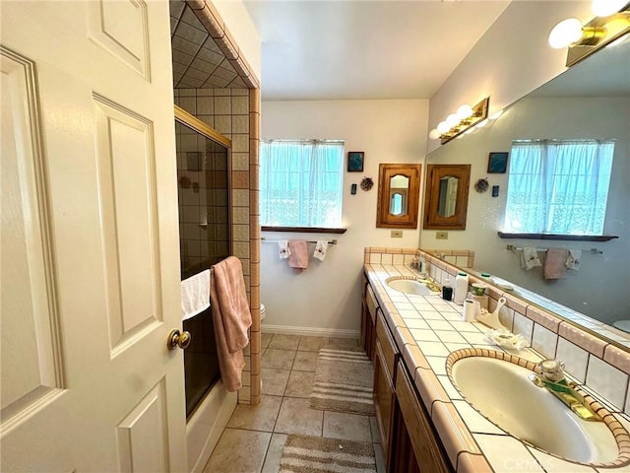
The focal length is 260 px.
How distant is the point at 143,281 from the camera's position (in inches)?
26.1

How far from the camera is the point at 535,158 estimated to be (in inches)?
44.4

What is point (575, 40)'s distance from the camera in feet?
2.82

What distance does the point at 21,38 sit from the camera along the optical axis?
0.38 m

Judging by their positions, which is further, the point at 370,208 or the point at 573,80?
the point at 370,208

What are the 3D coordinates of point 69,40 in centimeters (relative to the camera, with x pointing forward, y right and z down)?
(45, -43, -34)

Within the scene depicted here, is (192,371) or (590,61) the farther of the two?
(192,371)

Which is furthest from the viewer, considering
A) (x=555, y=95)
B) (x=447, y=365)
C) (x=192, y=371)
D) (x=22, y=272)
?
(x=192, y=371)

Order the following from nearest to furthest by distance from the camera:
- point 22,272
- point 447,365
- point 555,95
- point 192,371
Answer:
point 22,272 < point 447,365 < point 555,95 < point 192,371

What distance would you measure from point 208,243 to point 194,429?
912 mm

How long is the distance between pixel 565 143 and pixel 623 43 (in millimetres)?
312

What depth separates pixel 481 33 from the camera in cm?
146

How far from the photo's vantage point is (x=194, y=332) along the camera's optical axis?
136cm

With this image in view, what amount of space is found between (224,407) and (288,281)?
49.6 inches

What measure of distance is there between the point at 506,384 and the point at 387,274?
1275 mm

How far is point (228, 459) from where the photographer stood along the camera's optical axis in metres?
1.37

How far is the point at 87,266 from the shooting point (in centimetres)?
50

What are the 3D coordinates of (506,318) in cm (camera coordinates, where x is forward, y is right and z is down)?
(117, 87, 37)

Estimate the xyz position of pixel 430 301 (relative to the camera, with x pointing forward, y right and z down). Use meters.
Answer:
(1.48, 0.67, 0.37)

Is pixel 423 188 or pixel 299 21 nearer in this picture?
pixel 299 21

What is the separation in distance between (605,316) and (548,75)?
942 mm

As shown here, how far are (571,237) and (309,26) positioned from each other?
5.32 feet

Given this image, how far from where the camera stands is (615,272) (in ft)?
2.70
